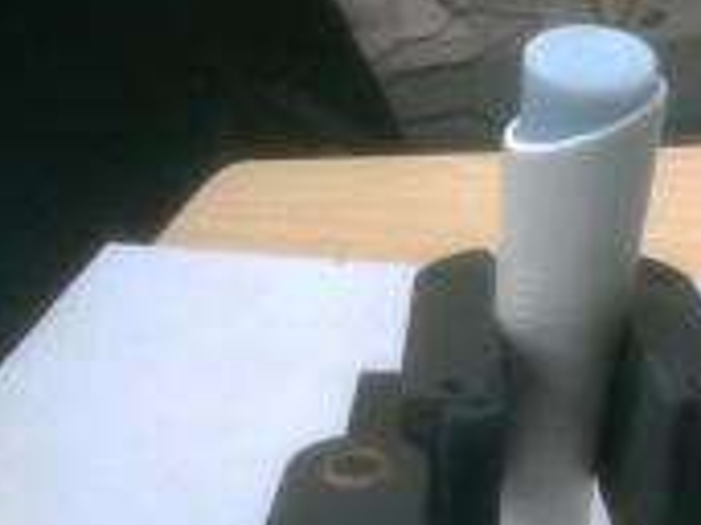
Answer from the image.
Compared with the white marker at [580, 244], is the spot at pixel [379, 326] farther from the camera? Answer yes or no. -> Yes
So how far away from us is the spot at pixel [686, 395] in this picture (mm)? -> 71 mm
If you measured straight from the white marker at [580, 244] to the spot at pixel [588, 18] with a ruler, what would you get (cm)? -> 180.4 cm
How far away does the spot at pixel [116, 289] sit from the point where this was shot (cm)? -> 52.2 cm
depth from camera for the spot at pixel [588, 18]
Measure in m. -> 1.751 m
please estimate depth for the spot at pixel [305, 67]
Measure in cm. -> 140.2 cm
